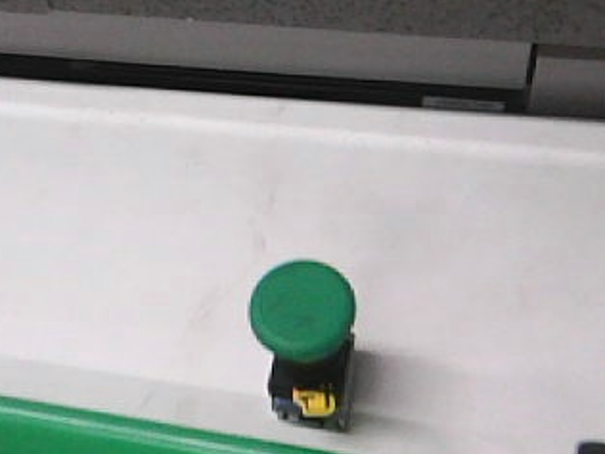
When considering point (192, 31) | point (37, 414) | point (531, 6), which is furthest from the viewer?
point (192, 31)

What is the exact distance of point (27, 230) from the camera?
0.453 m

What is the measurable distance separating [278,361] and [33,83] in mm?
244

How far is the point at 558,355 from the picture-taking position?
1.300 feet

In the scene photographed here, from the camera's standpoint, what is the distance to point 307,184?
45.4cm

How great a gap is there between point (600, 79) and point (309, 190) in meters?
0.143

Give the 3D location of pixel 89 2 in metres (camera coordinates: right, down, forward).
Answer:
(-0.099, -0.103, 0.437)

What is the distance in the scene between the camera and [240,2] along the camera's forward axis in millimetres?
420

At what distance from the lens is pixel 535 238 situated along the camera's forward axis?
16.82 inches

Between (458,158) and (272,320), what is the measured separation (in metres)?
0.165

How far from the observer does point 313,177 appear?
455 millimetres

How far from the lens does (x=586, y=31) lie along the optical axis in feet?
1.315

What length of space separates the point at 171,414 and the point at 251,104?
0.171m

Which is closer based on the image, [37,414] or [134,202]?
[37,414]

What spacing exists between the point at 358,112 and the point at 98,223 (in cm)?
14.0

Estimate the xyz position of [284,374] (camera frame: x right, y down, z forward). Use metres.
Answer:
(-0.007, 0.056, 0.356)

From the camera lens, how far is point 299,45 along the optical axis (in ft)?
1.510

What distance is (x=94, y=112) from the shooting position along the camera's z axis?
490 mm

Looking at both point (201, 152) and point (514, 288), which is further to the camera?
point (201, 152)

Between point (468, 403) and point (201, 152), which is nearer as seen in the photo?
point (468, 403)

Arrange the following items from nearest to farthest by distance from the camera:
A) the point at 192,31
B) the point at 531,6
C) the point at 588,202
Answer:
the point at 531,6 < the point at 588,202 < the point at 192,31

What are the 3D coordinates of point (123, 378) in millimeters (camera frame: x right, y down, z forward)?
(-78, 66, 403)

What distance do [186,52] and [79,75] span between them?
0.220ft
